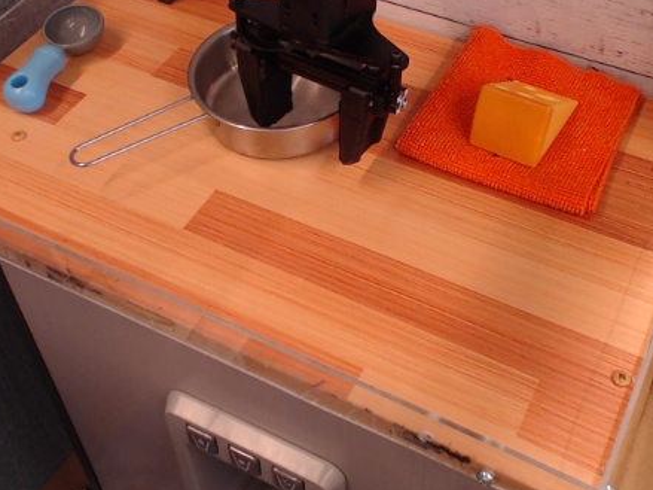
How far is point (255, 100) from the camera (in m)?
0.470
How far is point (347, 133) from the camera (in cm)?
44.3
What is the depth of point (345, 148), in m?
0.451
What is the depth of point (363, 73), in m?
0.426
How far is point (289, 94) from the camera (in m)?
0.490
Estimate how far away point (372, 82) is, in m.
0.425
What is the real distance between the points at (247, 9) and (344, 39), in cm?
5.4
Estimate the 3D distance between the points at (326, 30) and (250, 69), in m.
0.057
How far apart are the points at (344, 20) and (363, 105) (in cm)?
4.1
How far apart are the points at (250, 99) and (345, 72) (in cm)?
6.0
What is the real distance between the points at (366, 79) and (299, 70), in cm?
4.1
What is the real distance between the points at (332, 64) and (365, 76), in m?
0.024
